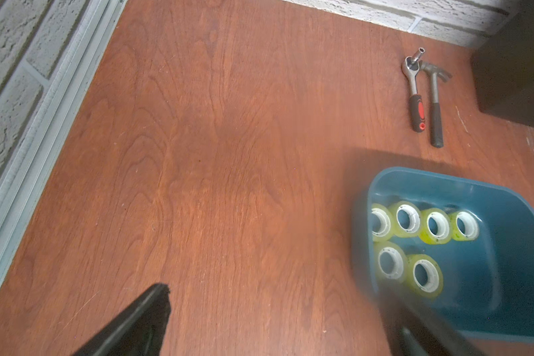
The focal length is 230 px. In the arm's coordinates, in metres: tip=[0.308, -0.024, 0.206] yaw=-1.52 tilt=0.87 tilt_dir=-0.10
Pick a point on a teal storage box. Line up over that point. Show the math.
Teal storage box: pixel (500, 301)
Where the gripper would land: (248, 268)
Error right in the image ≈ 0.344 m
Error up in the image ≈ -0.042 m
Image right, in the arm's axes = (cos(yaw), sin(yaw)) = (cos(-1.52), sin(-1.52)) = (0.051, -0.999)
Image up, in the arm's axes = (-sin(yaw), cos(yaw)) = (0.999, 0.051)
Move = error right × image right + error up × image up = 0.344 × (0.051, -0.999) + (-0.042) × (0.999, 0.051) = (-0.024, -0.346) m
Target = tip + move = (0.308, -0.024) + (-0.024, -0.346) = (0.284, -0.370) m
Distance to move = √((-0.024)² + (-0.346)²) = 0.347 m
Lined up already (within 0.02 m)? 0.347 ≥ 0.02, so no
